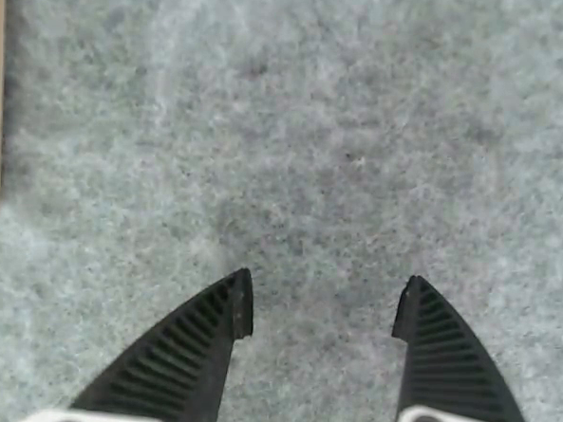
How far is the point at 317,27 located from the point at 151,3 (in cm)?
4.3

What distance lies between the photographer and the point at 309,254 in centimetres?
12.5

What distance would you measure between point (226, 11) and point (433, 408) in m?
0.102

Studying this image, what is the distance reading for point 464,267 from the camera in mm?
129

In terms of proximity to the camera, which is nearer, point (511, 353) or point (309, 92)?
point (309, 92)

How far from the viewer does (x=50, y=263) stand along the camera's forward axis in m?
0.121

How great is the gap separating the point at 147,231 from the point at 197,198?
0.66 inches

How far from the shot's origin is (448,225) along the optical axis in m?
0.126

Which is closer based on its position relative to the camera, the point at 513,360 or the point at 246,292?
the point at 246,292

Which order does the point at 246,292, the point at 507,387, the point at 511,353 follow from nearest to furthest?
the point at 507,387
the point at 246,292
the point at 511,353

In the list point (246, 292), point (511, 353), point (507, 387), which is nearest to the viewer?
point (507, 387)

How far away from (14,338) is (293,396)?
8.5 centimetres

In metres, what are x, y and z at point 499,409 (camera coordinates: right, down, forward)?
(0.041, 0.037, 0.080)

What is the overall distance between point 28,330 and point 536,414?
0.163 meters

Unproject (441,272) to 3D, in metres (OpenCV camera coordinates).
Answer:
(0.049, 0.019, 0.129)

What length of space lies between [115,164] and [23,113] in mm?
26

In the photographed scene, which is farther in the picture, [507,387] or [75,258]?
[75,258]

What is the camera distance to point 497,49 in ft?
0.383

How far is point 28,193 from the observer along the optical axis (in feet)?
0.383

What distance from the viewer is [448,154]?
0.122 meters

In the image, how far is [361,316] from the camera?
0.428 feet

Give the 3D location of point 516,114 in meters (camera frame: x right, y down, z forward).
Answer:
(0.066, -0.027, 0.121)

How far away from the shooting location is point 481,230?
12.7 cm
